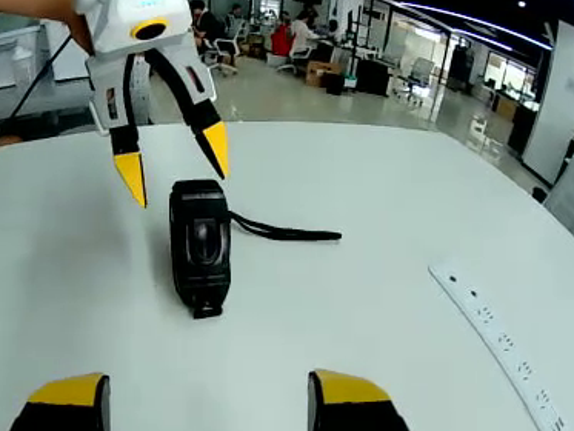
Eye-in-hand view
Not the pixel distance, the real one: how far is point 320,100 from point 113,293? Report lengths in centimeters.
398.1 cm.
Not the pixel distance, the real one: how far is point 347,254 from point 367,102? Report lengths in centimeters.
447.4 cm.
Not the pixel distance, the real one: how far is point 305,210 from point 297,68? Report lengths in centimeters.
496.2 cm.
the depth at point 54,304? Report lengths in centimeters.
21.4 cm.
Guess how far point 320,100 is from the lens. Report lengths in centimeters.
388.6 cm.
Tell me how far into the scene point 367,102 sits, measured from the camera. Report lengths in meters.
4.364 m.
